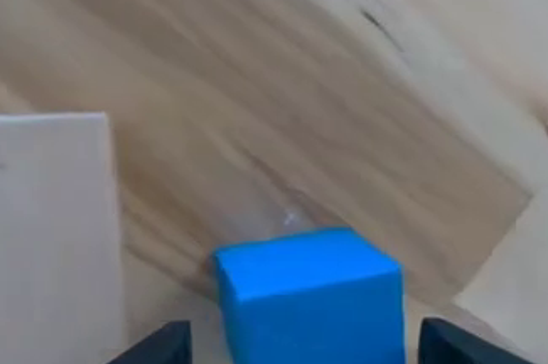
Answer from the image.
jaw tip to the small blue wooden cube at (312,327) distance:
0.01 m
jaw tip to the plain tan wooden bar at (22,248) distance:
0.06 m
